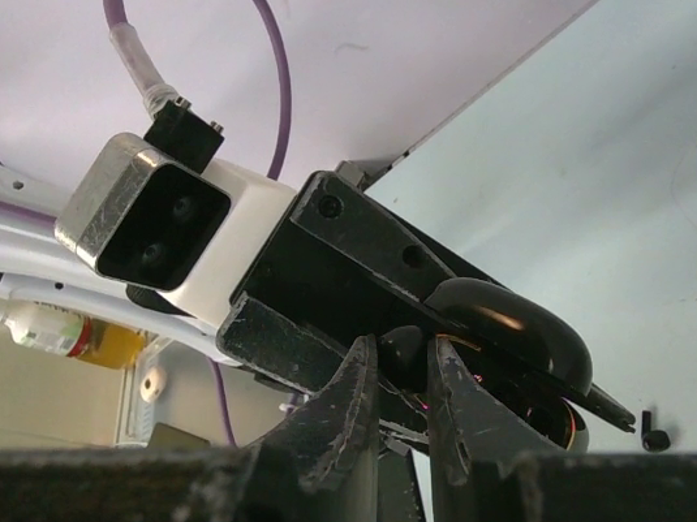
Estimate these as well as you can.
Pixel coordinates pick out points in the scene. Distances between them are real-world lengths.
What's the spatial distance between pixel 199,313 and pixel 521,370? Approximately 119 mm.
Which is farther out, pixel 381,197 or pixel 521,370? Looks like pixel 381,197.
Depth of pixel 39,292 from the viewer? That's 424 mm.
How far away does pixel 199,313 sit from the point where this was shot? Around 209 mm.
